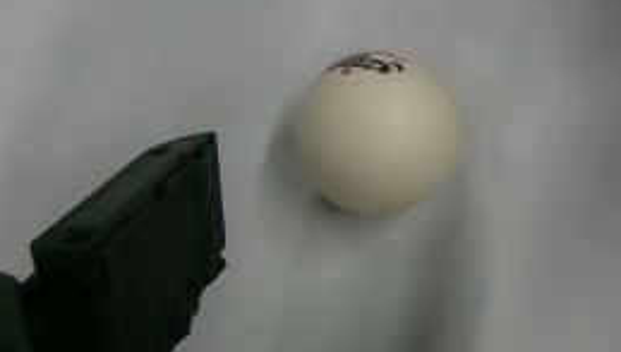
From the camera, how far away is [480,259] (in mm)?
141

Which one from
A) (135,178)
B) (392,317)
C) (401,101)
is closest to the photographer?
(135,178)

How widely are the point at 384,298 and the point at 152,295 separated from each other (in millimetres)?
75

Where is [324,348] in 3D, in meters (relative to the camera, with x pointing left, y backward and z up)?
(-0.004, -0.137, -0.044)

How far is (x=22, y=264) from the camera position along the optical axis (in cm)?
14.3

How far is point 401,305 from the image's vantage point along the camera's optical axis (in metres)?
0.14

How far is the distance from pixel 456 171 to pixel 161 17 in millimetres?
97

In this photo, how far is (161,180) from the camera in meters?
0.08

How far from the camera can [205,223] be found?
96mm

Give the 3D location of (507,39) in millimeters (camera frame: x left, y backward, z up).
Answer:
(-62, -155, 43)

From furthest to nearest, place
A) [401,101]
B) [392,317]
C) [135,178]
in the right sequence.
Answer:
1. [392,317]
2. [401,101]
3. [135,178]

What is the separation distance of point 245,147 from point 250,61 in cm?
2.6

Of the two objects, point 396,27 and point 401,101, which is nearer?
point 401,101

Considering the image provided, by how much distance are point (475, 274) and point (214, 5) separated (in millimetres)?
109

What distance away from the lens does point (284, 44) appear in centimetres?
15.5

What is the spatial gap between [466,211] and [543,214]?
2.3cm

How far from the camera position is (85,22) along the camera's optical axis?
0.16 m

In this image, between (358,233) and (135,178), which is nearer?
(135,178)

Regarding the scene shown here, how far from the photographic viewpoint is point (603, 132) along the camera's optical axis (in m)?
0.15

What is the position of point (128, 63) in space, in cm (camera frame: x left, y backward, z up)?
(5.1, -15.4, 3.2)

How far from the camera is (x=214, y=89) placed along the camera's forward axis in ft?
0.50

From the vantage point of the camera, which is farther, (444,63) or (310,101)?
(444,63)
